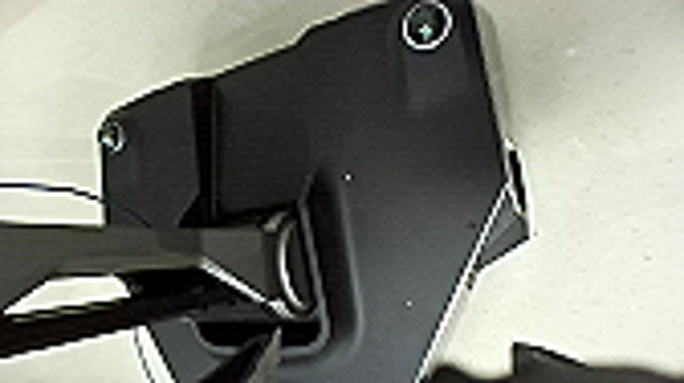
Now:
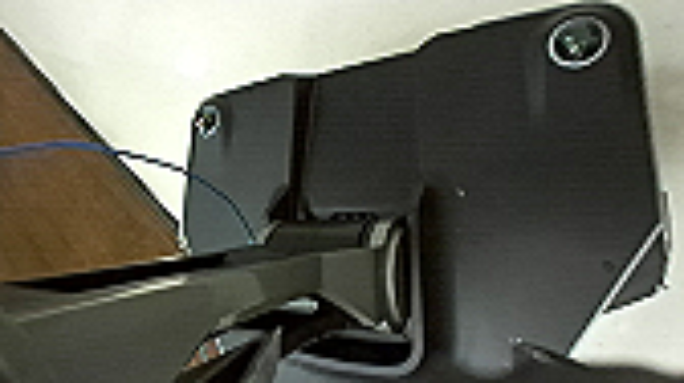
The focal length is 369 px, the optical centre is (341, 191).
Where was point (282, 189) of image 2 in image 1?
[193, 195]
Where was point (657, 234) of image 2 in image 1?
[505, 191]
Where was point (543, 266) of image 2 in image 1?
[421, 234]
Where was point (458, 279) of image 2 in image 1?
[351, 257]
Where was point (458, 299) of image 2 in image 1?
[354, 275]
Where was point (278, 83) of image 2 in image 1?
[175, 90]
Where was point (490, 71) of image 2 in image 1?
[358, 59]
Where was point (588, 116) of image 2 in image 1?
[443, 92]
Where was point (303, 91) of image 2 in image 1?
[201, 94]
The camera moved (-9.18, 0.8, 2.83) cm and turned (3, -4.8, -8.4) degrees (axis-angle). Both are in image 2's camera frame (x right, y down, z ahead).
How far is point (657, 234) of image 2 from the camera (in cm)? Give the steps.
In image 1: (505, 191)
Lens distortion: small
With the camera's turn undone = (505, 191) rotated by (-3, 4.8, 8.4) degrees = (541, 238)
Disparity in x = 541 - 657 = -116 px
Pixels from centre = 541 - 341 = 200 px
Depth = (focal length * move right - pixels from centre * move ahead) / disparity = (369 * (-9.18) - 200 * 2.83) / (-116) = (-3387.42 - 566) / (-116) = -3953.42 / (-116) = 34.1 cm
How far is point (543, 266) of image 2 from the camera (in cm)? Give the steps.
In image 1: (421, 234)
Lens distortion: small
With the camera's turn undone = (421, 234) rotated by (-3, 4.8, 8.4) degrees = (446, 269)
Disparity in x = 446 - 543 = -97 px
Pixels from centre = 446 - 341 = 105 px
Depth = (focal length * move right - pixels from centre * move ahead) / disparity = (369 * (-9.18) - 105 * 2.83) / (-97) = (-3387.42 - 297.15) / (-97) = -3684.57 / (-97) = 38.0 cm
